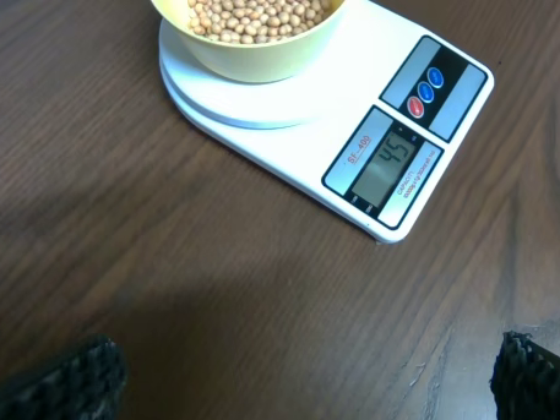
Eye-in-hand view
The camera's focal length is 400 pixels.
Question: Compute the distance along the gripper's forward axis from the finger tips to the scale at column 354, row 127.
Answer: I'd say 0.184 m.

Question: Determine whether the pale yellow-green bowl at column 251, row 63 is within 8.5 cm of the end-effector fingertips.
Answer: No.

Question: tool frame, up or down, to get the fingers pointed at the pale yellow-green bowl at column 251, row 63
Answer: The gripper should go up.

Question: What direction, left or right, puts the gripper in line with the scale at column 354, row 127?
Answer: Right.

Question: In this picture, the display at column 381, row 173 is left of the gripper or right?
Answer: I'm going with right.

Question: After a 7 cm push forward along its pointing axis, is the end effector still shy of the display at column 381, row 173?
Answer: Yes.

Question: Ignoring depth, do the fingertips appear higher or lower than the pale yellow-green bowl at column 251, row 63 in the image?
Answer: The fingertips are lower in the image.

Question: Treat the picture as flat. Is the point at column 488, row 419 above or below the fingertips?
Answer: The point at column 488, row 419 appears below the fingertips in the picture.

